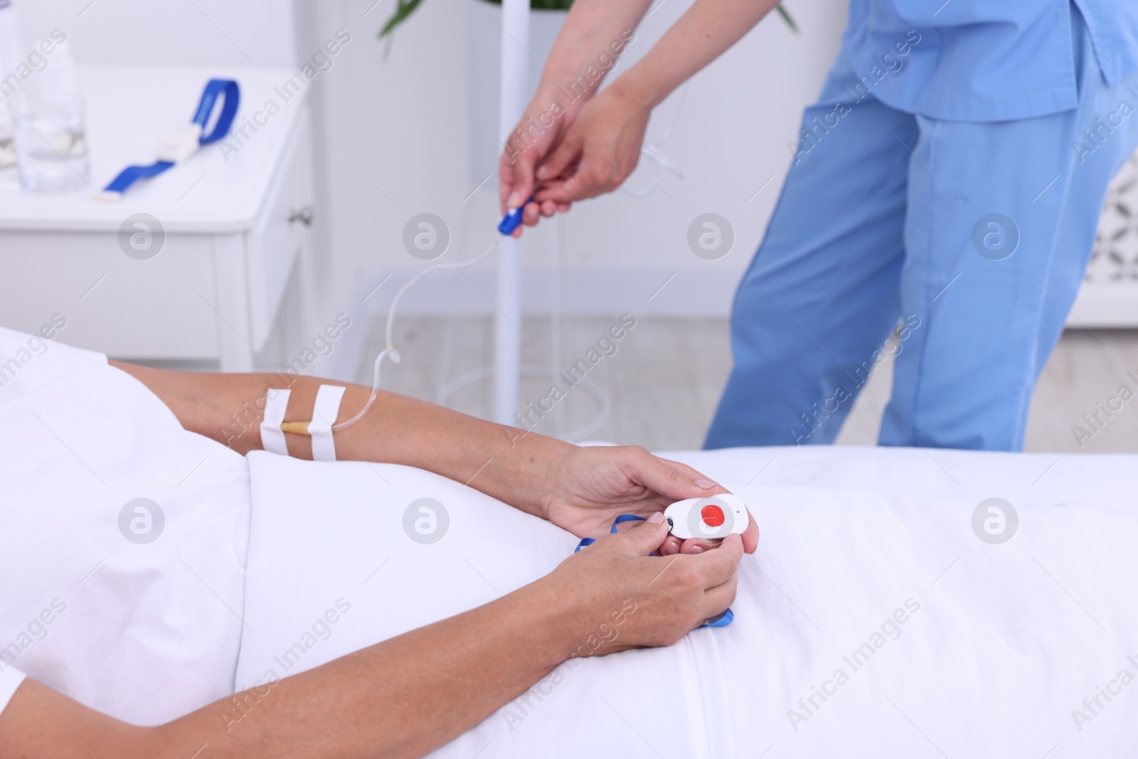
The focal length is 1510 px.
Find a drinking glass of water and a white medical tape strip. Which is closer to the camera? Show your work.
Drinking glass of water: at (51, 146), depth ≈ 143.0 cm
White medical tape strip: at (324, 421), depth ≈ 123.9 cm
Depths: 123.9 < 143.0
Closer: white medical tape strip
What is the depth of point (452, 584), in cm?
109.4
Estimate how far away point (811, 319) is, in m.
1.564
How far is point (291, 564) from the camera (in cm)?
108.5
